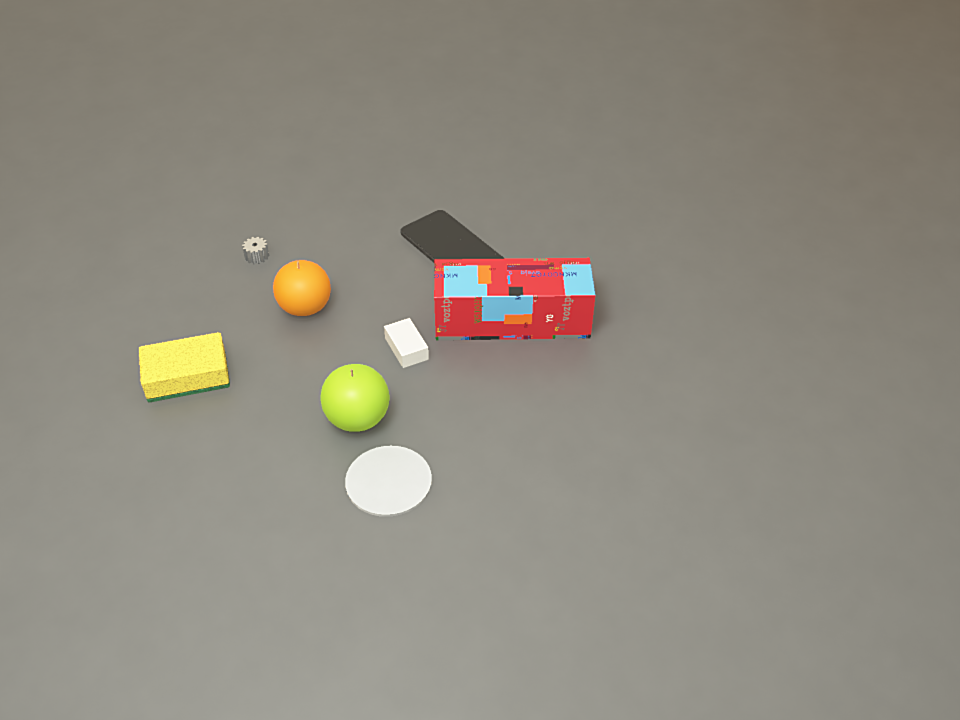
Please tell me whether the sponge @ (183, 367) or the phone @ (446, 238) is farther from the camera. Use a full sentence.

Of the sponge @ (183, 367) and the phone @ (446, 238), the one farther from the camera is the phone.

From where this photo was taken, how far away is the box @ (513, 298)? Use a full sentence.

Relative to the camera, the box @ (513, 298) sits at a depth of 124 centimetres.

I need to know which of point (529, 206) and point (481, 524) is farther from the camera. Use a full sentence.

Ranking point (529, 206) and point (481, 524) by depth, the farther comes out as point (529, 206).

How much distance separates the camera from the coaster @ (388, 481)? Use a full sentence.

The estimated depth of the coaster @ (388, 481) from the camera is 113 centimetres.

Determine whether point (421, 339) is located at a distance greater than 200 centimetres from the camera. Answer yes or no.

no

How far apart, point to point, are the phone @ (446, 238) and the sponge @ (183, 367)? Use a full sentence.

From the phone @ (446, 238) to the sponge @ (183, 367) it is 41 centimetres.

Find out if point (148, 193) is farther than 73 centimetres from the camera
Answer yes or no.

yes

How far does the camera sit from point (526, 301)? Use a full sentence.

Along the camera's viewing axis, point (526, 301) is 125 centimetres out.

